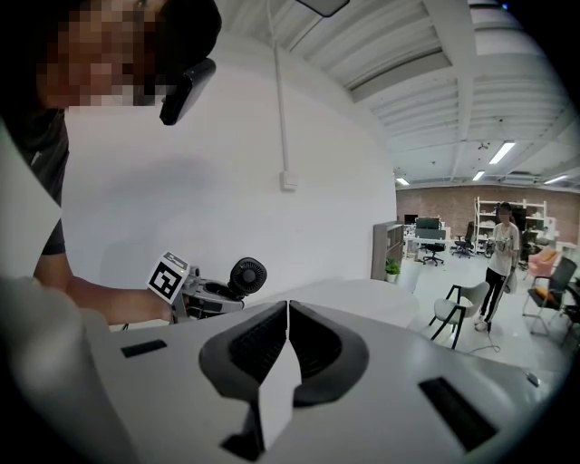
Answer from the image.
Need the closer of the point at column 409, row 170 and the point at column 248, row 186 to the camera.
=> point at column 248, row 186
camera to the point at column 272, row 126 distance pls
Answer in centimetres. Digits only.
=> 62.5
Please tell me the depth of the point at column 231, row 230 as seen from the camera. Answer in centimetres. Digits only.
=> 56.4
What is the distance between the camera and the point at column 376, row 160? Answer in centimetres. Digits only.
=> 135.2
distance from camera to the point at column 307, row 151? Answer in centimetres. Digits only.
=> 76.6
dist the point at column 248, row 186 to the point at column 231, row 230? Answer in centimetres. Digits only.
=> 21.5
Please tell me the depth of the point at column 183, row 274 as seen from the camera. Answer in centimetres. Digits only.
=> 20.5
